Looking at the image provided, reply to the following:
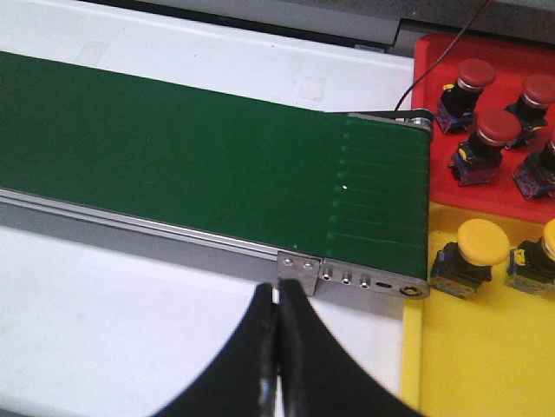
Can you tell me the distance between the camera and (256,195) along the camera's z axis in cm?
34.3

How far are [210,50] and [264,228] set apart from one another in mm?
316

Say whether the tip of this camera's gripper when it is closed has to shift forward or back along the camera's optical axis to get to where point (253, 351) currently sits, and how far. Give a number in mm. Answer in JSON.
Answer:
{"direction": "back", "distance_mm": 38}

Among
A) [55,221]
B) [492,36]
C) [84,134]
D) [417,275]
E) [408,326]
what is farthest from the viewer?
[492,36]

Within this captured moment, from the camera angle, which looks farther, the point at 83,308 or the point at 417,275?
the point at 83,308

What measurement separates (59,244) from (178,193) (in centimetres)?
13.6

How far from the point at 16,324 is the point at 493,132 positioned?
43.6cm

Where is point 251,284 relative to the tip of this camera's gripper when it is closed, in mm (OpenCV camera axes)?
(-24, 44, 261)

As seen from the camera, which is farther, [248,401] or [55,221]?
[55,221]

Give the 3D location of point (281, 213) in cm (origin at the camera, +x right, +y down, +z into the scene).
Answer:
(0.5, 1.2, 33.5)

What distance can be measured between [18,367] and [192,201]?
18.5 cm

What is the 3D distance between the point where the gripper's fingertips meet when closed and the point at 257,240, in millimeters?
206

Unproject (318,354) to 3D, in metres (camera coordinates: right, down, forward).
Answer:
(0.008, 0.028, 0.077)

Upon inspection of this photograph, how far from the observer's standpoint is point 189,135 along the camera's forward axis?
37.5 centimetres

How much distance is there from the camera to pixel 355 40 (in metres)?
0.56

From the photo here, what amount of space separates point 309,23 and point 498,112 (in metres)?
0.27

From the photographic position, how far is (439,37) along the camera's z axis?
20.54 inches

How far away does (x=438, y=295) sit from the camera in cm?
37.3

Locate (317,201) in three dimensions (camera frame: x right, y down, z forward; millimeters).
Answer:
(35, 3, 342)

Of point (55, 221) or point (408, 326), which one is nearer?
point (408, 326)

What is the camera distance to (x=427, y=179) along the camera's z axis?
0.36 m

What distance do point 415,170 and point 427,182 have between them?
14 mm

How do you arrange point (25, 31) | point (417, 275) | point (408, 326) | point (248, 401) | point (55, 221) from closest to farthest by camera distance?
point (248, 401) → point (417, 275) → point (408, 326) → point (55, 221) → point (25, 31)

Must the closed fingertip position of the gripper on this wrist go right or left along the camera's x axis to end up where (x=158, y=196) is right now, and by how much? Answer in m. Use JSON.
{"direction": "left", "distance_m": 0.095}

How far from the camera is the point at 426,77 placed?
1.590 ft

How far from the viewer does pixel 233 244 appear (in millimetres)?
325

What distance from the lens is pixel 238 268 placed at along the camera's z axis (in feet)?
1.26
